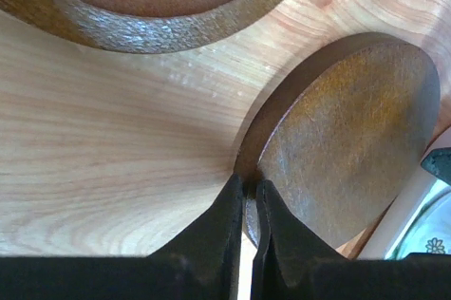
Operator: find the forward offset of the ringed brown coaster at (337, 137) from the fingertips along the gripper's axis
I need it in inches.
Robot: Around 0.8 in forward.
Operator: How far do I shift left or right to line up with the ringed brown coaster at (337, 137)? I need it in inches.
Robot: Best guess: 1.3 in right.
